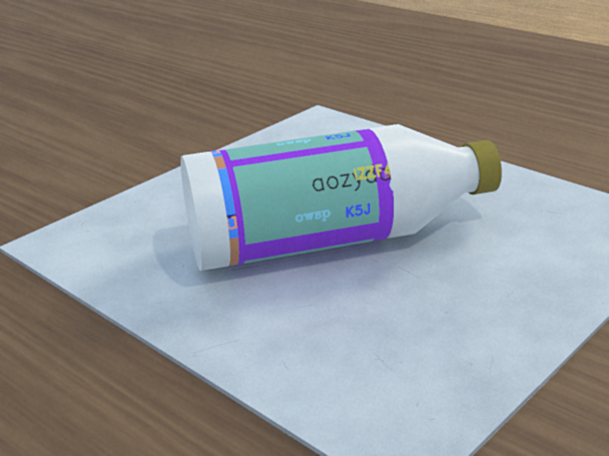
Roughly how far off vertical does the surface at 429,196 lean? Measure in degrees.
Roughly 5 degrees.
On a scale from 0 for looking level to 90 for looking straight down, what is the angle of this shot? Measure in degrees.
Roughly 30 degrees.
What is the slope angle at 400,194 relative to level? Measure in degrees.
Roughly 76 degrees.
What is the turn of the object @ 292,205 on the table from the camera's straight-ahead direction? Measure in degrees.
Roughly 76 degrees.
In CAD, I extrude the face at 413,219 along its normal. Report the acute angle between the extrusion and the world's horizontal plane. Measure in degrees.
Roughly 18 degrees.
